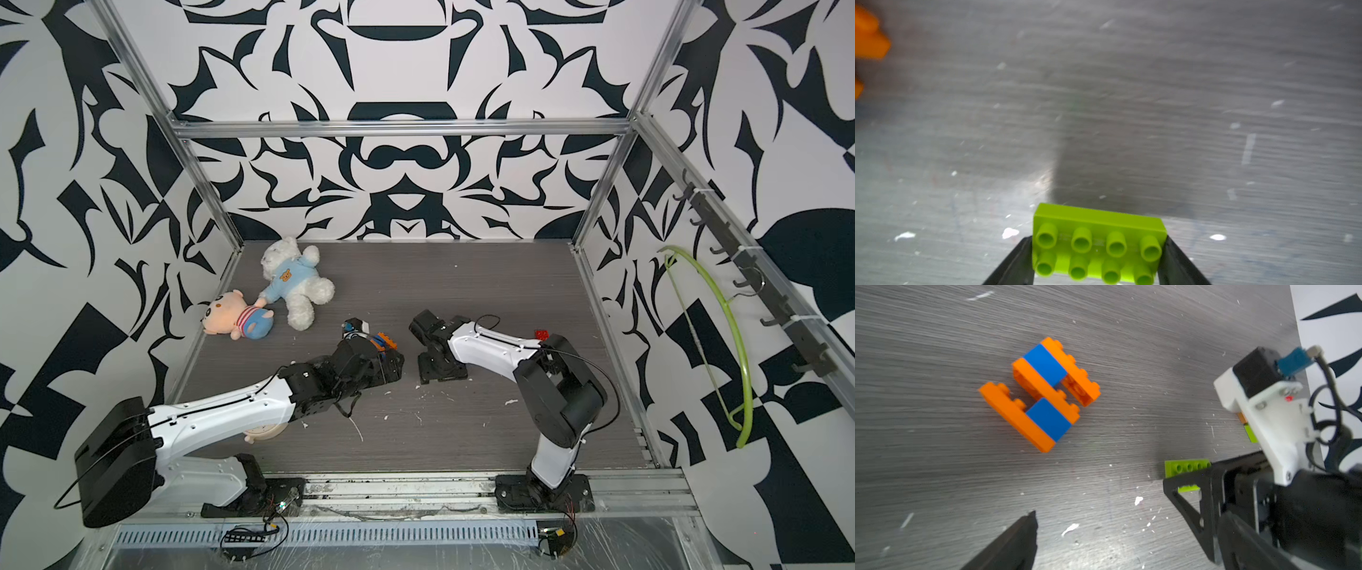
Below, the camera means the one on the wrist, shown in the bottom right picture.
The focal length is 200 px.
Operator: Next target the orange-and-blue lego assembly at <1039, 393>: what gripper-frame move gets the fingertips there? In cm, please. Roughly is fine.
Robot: left by 7 cm, up by 3 cm, forward by 9 cm
